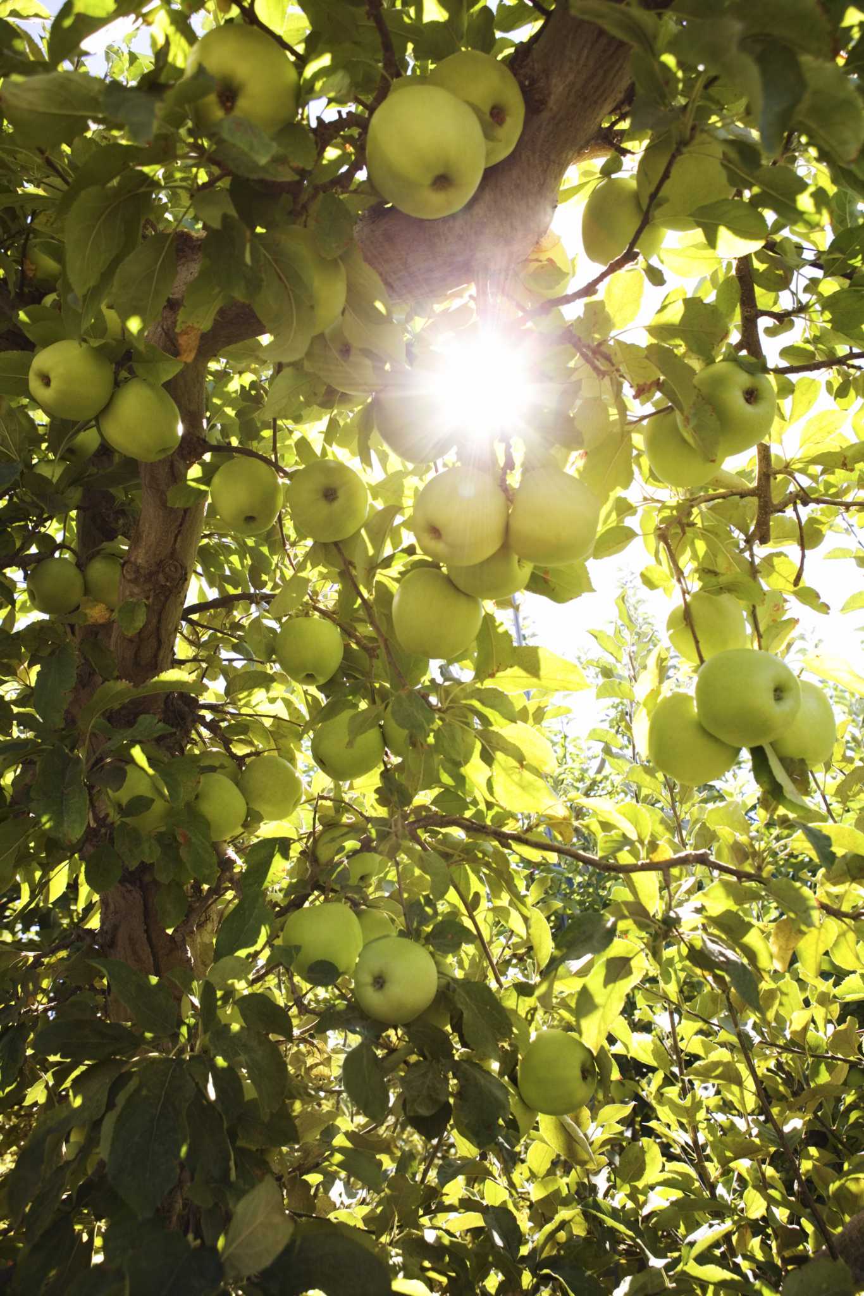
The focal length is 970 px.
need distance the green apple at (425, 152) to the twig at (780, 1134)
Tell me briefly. Best guess: 85.8 cm.
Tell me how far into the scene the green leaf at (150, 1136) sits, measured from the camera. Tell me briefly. That's 51.9 cm.
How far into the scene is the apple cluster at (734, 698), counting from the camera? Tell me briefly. I'd estimate 60.6 cm.
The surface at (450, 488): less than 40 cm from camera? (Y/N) N
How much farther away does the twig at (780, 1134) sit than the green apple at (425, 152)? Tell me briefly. 36.1 cm more distance.
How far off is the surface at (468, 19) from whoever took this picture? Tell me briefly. It's roughly 61.2 cm from the lens.
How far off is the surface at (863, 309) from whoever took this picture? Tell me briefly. 67.1 cm.
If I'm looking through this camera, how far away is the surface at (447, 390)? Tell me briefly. Roughly 64.4 cm from the viewpoint.
